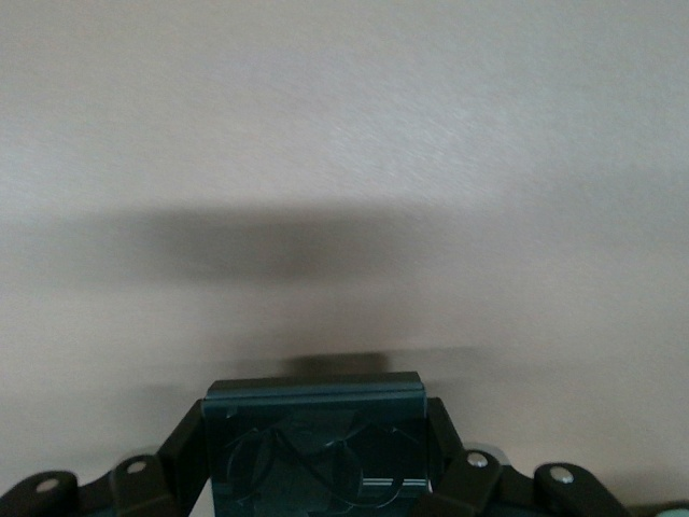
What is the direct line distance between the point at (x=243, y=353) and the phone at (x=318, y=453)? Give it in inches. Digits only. 2.1
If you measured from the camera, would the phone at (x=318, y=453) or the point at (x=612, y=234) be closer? phone at (x=318, y=453)
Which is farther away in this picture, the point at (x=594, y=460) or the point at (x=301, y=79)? point at (x=594, y=460)
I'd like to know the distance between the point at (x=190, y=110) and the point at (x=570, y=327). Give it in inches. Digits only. 6.8
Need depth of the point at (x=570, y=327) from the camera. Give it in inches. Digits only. 6.7
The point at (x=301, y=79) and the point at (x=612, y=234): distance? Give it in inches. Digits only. 5.3
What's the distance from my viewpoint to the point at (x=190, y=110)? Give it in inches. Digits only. 6.0
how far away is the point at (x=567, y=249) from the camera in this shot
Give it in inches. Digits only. 6.5
